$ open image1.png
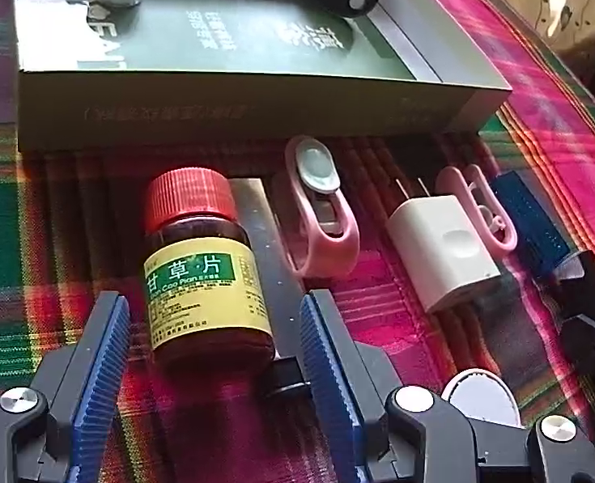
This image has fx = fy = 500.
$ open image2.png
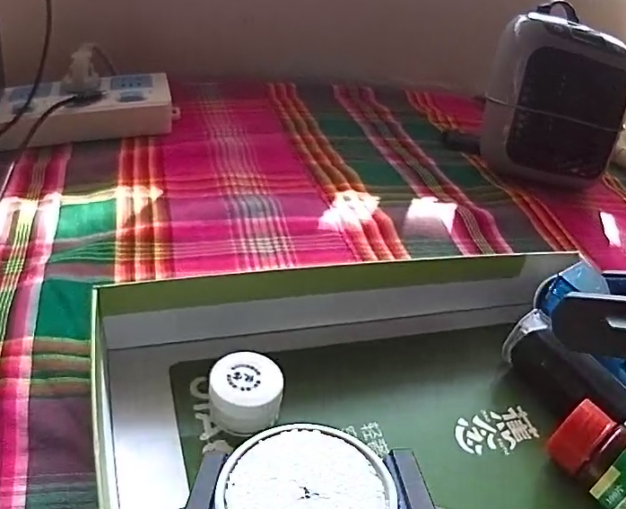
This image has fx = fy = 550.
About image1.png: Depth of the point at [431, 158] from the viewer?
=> 23.9 centimeters
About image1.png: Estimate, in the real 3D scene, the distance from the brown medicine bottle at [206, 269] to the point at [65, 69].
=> 7.1 centimeters
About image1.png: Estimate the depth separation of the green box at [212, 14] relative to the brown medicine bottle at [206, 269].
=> 10.9 centimeters
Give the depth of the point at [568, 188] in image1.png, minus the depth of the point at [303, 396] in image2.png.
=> 7.3 centimeters
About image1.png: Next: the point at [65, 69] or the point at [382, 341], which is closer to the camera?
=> The point at [65, 69]
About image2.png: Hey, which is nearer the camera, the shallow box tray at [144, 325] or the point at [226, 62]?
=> The shallow box tray at [144, 325]
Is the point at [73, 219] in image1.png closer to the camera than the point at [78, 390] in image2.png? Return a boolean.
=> True
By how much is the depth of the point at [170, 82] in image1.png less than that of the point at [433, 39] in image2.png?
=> 38.8 centimeters
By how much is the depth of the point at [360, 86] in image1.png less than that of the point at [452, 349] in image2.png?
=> 6.1 centimeters
